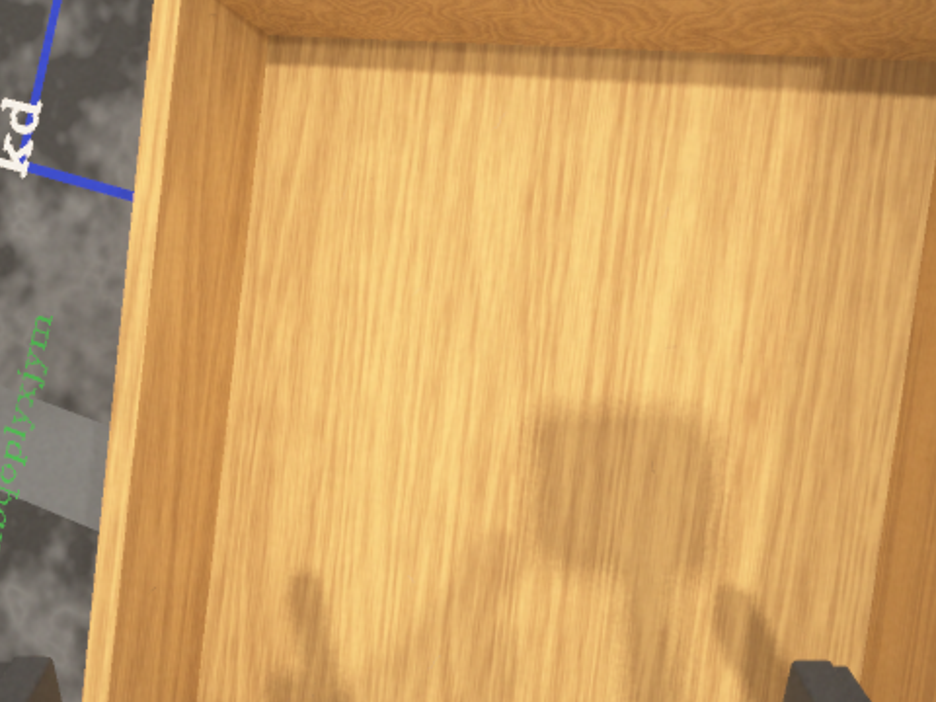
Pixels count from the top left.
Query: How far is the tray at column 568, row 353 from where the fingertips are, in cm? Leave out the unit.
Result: 11.2
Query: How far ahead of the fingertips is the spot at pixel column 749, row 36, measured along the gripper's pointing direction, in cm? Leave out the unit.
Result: 10.8
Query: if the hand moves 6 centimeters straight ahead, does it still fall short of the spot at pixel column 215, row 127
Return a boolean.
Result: True
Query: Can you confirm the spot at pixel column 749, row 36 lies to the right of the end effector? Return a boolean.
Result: True
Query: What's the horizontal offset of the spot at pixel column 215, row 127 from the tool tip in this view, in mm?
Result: 57 left
